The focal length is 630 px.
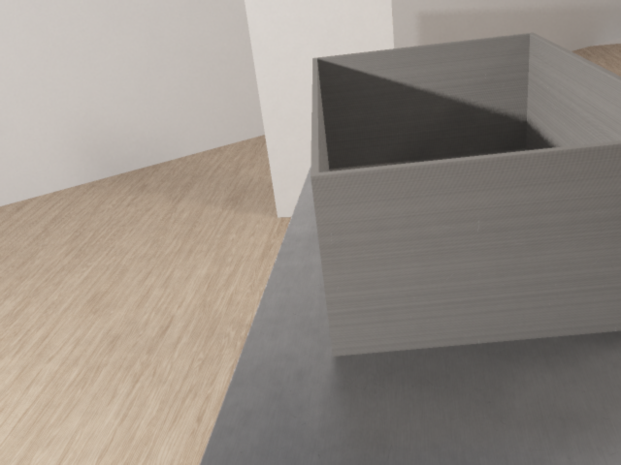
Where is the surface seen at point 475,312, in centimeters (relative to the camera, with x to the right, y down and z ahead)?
(18.1, 8.7, 68.6)

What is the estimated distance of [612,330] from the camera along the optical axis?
0.695 m

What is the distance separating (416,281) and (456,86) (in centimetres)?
61.6

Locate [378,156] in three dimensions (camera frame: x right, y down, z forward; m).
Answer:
(0.134, -0.149, 1.229)

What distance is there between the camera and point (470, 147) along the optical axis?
1220 mm

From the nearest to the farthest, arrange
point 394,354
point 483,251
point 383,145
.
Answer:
point 483,251
point 394,354
point 383,145

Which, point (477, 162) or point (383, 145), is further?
point (383, 145)

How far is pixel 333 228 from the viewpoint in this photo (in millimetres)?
641

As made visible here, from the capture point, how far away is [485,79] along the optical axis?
116.2 cm

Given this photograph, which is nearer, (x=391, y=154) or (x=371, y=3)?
(x=391, y=154)

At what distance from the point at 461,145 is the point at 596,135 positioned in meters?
0.355

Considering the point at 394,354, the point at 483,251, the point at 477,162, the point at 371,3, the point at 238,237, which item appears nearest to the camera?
the point at 477,162

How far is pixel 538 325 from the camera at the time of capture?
0.693 metres

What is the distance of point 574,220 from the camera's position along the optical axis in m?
0.636

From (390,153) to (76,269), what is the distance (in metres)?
1.694

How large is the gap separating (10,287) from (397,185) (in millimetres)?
2205

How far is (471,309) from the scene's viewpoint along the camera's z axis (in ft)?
2.244

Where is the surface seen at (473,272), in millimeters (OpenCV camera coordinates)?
(173, 43, 663)

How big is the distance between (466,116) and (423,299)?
61.7 cm

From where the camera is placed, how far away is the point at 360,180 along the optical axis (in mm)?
618

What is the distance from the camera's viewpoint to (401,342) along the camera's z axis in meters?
0.704

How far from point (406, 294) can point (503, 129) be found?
2.124 ft
